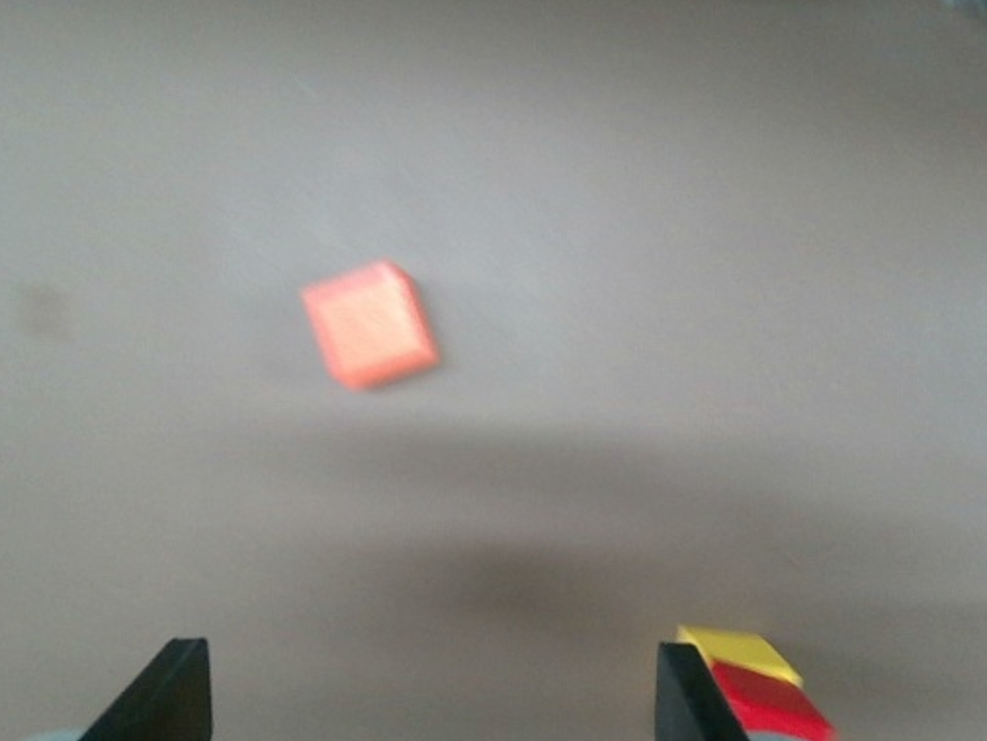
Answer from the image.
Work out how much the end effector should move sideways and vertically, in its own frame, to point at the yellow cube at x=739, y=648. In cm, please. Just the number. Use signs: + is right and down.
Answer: 15.4, 11.6
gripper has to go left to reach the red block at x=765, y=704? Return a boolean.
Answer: false
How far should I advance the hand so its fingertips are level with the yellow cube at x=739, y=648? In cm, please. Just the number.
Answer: 25.1
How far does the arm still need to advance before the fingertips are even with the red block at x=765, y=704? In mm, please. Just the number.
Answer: 185
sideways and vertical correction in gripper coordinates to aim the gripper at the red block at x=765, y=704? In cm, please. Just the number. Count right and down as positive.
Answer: 14.4, 11.3
